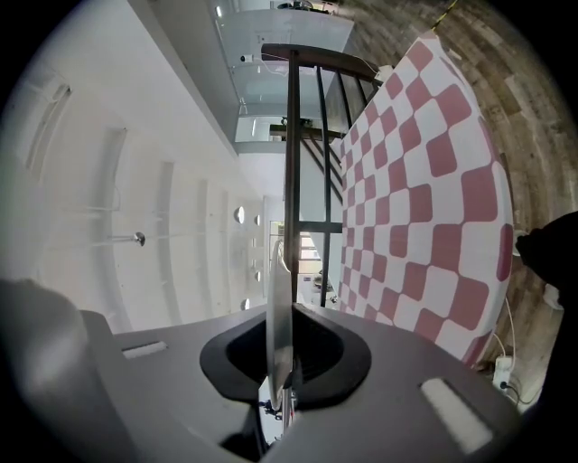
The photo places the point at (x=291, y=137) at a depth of 0.7 m.
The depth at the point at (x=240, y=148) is 3.0 m.
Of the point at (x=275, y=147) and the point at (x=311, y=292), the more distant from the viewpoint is the point at (x=311, y=292).
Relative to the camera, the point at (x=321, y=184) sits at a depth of 2.1 m.
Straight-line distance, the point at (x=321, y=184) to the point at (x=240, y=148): 2.3 m.
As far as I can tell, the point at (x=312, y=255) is 5.8 m from the camera.
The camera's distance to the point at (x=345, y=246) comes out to 0.6 m.
